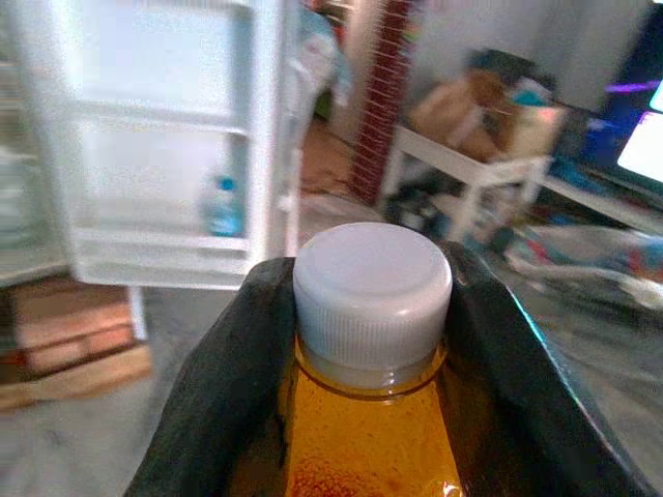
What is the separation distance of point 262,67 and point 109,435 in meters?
0.778

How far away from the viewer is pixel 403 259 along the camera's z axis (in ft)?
0.250

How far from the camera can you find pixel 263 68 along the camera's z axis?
0.643m

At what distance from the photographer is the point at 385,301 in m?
0.066

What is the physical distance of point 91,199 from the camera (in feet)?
2.644

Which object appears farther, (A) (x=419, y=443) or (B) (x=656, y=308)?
(B) (x=656, y=308)

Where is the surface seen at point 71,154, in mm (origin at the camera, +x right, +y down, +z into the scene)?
(-447, -151, 723)

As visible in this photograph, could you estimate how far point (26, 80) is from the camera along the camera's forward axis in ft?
2.209

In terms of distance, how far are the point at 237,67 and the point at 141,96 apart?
0.170 metres

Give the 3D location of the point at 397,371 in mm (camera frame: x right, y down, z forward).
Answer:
(11, 22, 72)

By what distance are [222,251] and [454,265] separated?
0.770 metres

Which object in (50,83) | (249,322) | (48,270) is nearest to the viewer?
(249,322)

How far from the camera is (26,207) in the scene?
90.2 centimetres

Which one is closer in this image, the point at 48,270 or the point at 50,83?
the point at 50,83

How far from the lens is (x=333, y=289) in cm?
6.9

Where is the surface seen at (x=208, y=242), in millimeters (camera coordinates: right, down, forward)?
(-234, 1, 803)

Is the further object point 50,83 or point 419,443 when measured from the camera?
point 50,83

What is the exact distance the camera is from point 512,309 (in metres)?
0.067

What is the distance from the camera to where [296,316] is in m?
0.073

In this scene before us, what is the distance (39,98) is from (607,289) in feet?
4.511

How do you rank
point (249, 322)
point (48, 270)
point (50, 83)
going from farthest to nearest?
point (48, 270)
point (50, 83)
point (249, 322)

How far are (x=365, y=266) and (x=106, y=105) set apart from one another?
2.480 ft

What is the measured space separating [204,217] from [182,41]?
13.02 inches
